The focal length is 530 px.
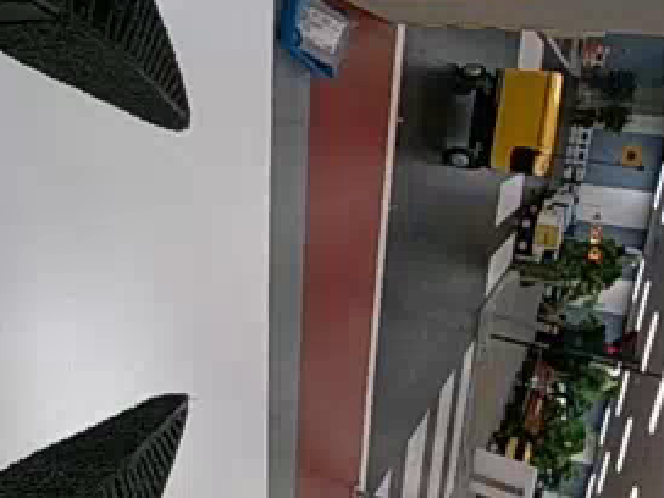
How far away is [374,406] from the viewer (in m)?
3.587

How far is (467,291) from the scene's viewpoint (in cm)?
571.7

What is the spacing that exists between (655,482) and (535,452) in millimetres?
3171

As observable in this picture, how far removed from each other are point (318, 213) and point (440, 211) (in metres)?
2.027

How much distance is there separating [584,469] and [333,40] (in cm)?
1395.4

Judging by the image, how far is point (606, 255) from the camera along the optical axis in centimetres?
882.8

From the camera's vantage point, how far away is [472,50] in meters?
4.202

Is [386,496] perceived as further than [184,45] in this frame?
Yes

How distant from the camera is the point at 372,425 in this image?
361.7 cm

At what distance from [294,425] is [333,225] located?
984 mm

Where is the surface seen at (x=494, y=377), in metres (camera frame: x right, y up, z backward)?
(2.609, -2.059, -8.186)

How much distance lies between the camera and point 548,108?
11.737ft

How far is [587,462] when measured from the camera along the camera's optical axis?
12.540m

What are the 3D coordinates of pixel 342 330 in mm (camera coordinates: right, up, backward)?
(69, -448, -2900)

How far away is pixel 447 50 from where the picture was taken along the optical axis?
144.41 inches

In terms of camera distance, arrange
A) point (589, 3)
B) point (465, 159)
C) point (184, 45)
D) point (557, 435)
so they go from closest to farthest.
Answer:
point (184, 45) → point (589, 3) → point (465, 159) → point (557, 435)

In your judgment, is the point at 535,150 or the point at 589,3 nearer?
the point at 589,3

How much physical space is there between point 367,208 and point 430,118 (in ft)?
3.606

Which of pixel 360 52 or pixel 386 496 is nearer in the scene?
pixel 360 52

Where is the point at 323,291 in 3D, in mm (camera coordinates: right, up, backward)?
(-33, -209, -2603)

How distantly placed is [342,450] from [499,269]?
4845 millimetres

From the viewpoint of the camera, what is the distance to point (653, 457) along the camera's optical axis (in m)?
7.363

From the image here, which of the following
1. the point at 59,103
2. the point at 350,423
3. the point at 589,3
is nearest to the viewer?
the point at 59,103
